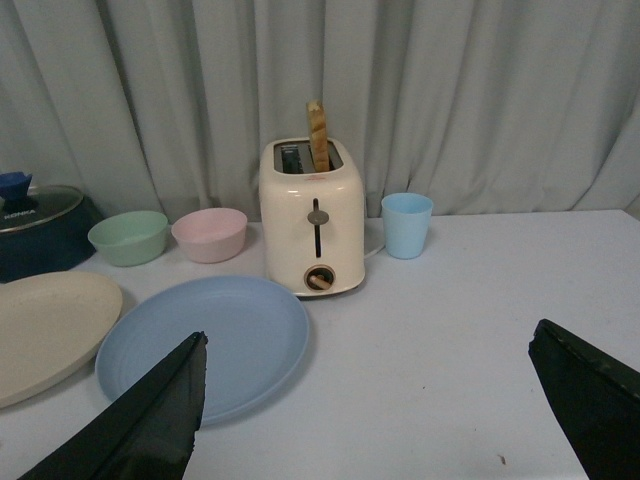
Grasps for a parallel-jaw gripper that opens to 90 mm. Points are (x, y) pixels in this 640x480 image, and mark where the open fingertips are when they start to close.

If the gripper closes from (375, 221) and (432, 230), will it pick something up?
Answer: Yes

